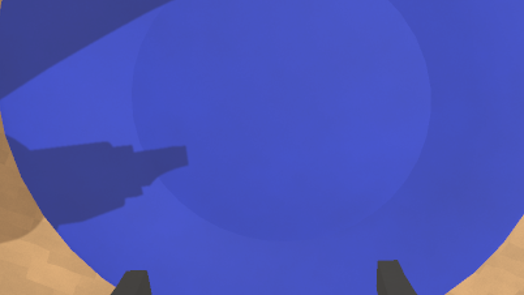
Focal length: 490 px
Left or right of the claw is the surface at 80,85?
left

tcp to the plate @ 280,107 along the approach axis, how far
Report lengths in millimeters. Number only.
116

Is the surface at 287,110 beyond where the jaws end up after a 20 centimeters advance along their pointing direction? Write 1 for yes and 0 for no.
0

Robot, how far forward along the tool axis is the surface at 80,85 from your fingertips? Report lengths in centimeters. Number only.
11.3

